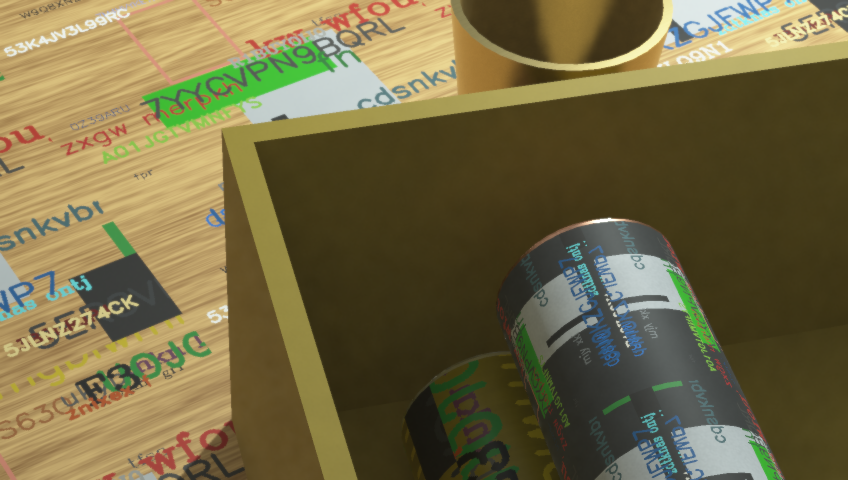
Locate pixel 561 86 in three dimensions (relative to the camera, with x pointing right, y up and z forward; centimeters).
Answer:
(3.9, 4.3, 57.4)

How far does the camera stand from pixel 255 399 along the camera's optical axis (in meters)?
0.572

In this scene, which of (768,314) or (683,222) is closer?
(683,222)

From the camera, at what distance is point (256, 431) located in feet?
1.906

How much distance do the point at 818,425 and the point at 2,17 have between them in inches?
13.58

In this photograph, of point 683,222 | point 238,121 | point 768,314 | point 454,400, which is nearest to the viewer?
point 454,400

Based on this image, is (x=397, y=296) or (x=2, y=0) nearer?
(x=397, y=296)

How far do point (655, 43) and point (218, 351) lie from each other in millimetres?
170

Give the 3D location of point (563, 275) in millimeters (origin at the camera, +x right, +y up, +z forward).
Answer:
(37, -9, 547)

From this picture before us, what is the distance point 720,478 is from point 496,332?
0.482 feet

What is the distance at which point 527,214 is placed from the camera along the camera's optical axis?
0.599m

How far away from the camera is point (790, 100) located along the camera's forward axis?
1.950ft

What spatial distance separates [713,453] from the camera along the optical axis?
50.2 centimetres

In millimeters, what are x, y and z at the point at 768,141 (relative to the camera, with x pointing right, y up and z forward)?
(102, 29, 604)

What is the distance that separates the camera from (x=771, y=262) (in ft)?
2.109

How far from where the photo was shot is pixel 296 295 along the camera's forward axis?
0.511 meters

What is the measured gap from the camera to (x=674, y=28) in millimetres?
789

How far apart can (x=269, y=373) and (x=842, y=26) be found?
35.0 centimetres

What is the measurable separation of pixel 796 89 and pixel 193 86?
0.251m

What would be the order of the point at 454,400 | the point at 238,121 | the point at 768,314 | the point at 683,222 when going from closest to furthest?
the point at 454,400, the point at 683,222, the point at 768,314, the point at 238,121

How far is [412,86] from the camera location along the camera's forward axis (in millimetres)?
758

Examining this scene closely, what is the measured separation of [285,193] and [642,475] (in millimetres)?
133

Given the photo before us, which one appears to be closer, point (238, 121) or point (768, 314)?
point (768, 314)
